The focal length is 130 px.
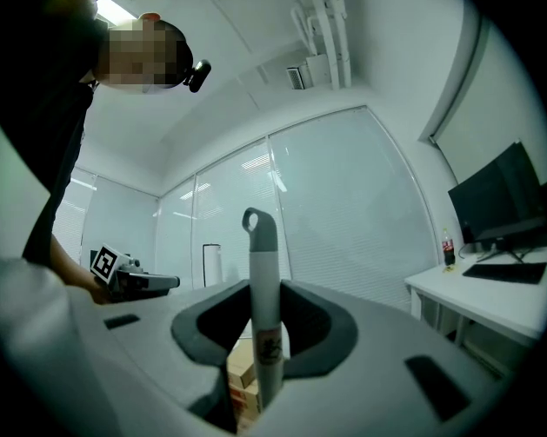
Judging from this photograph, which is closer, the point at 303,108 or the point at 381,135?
the point at 381,135

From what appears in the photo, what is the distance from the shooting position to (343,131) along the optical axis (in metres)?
0.97

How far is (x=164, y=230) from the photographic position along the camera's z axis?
1.64m

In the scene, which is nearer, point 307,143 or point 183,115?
point 307,143

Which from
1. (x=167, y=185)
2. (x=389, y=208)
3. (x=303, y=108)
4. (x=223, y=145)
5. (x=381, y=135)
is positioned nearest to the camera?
(x=389, y=208)

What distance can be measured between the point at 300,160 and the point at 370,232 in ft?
2.63

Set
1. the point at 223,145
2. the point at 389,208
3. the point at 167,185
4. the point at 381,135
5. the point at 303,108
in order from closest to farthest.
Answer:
the point at 389,208
the point at 381,135
the point at 303,108
the point at 223,145
the point at 167,185

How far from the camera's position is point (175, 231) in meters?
1.53

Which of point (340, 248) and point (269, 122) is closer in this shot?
point (340, 248)

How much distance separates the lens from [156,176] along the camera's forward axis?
1.85m

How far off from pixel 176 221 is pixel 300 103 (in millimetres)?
2135

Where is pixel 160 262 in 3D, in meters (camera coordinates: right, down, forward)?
(-1.697, 0.670, 1.564)

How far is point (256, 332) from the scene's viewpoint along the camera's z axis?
83 mm

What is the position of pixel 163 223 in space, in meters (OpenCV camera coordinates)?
(-1.720, 0.084, 1.698)

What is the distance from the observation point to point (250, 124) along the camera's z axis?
1398 mm

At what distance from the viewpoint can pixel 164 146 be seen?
2.01 metres

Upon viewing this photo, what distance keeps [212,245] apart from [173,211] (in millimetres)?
1254

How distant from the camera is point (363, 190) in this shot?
0.84m

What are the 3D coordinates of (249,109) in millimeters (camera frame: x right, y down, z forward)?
(-335, -1508, 1483)

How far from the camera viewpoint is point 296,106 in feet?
3.97

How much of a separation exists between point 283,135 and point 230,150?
63.4 centimetres

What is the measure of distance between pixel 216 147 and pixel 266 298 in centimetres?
191.0

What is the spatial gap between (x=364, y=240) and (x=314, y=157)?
764 mm
